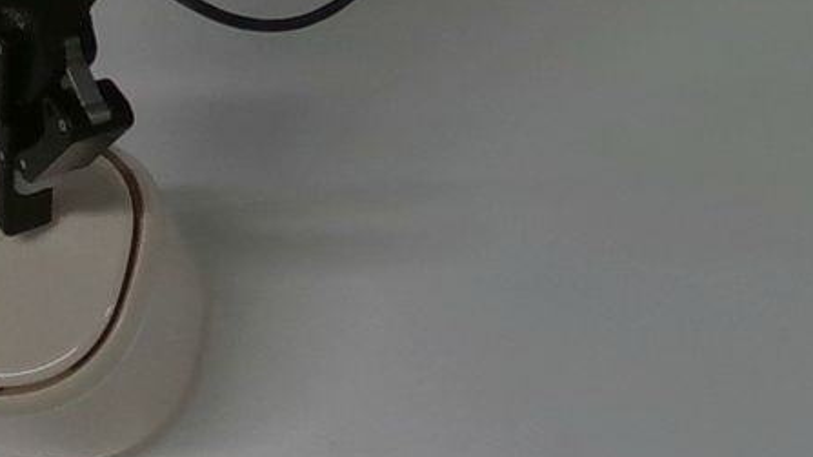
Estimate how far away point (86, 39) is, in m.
0.640
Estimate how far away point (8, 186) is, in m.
0.689
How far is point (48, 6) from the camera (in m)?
0.623
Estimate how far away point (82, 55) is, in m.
0.644
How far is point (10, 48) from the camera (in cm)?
64.3
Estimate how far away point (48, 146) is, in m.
0.646
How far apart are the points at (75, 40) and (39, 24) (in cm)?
1.6
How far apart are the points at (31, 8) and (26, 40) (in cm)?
2.4
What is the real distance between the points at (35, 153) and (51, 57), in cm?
4.9
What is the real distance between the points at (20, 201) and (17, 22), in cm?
9.1
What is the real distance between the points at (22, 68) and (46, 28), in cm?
2.8
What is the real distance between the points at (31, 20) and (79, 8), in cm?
1.9
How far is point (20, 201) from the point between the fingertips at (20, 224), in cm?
2.8
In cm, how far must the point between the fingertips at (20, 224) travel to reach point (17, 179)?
3.6
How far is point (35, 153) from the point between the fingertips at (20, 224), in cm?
7.1
